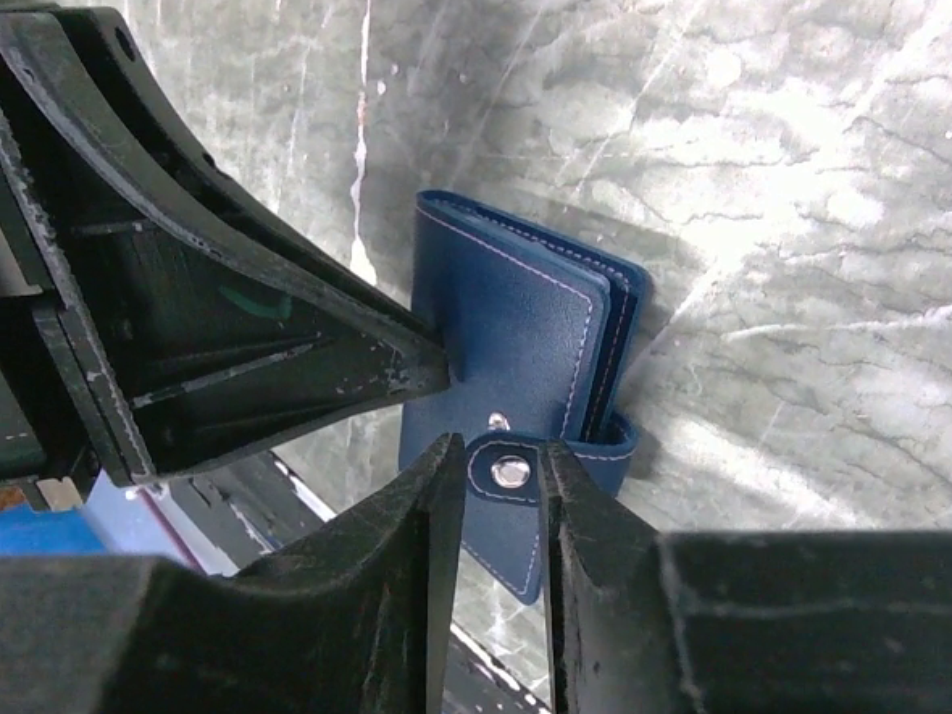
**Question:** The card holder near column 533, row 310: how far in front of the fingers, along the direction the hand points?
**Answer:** About 2.9 cm

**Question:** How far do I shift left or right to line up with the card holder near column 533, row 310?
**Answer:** Right 0.5 cm

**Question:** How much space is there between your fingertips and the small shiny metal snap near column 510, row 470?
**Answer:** About 0.9 cm

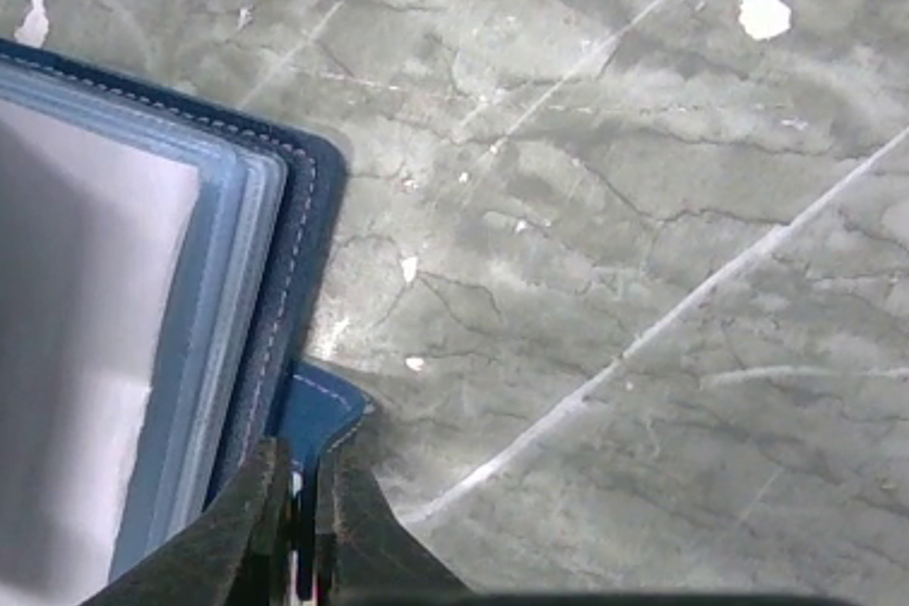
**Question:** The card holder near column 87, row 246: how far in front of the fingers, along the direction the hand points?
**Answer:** About 3.6 cm

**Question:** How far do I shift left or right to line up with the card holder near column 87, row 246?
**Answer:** Left 4.3 cm

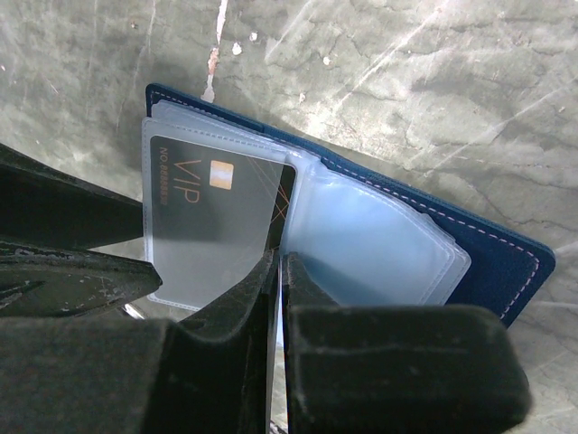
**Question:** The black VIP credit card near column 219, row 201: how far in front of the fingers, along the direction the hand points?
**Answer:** About 1.2 cm

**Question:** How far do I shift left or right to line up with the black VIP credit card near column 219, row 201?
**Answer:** Left 2.7 cm

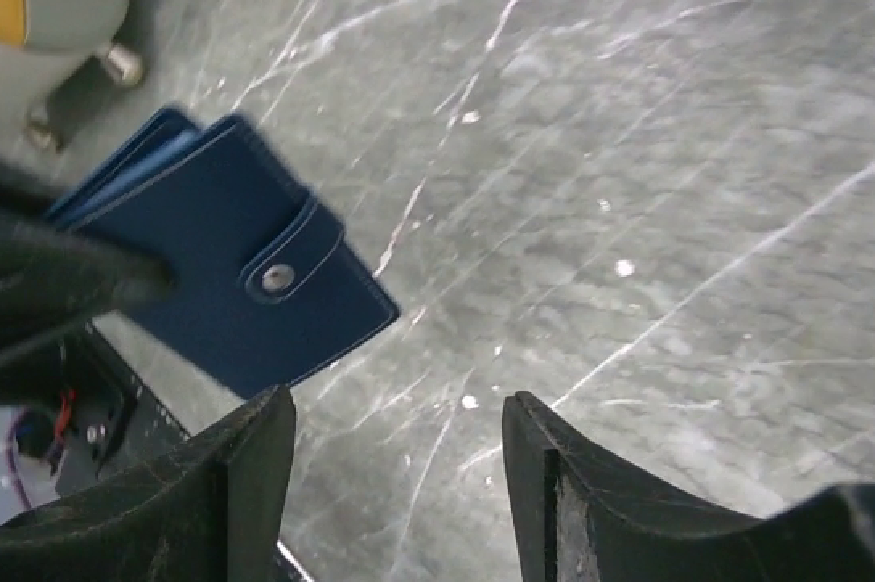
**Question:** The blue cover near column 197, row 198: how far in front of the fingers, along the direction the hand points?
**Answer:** About 7.0 cm

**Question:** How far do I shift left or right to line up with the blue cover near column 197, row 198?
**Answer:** Left 6.6 cm

